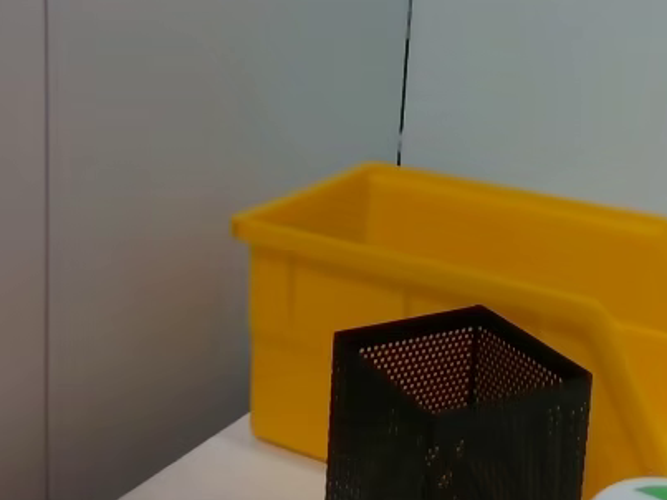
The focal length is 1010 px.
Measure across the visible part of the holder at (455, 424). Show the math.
Physical span ≈ 9.6 cm
Edge pixels: (330, 410), (590, 410)
Span in the image = 590 - 330 = 260 px
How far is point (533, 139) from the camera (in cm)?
79.8
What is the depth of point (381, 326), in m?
0.393
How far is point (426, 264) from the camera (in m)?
0.433
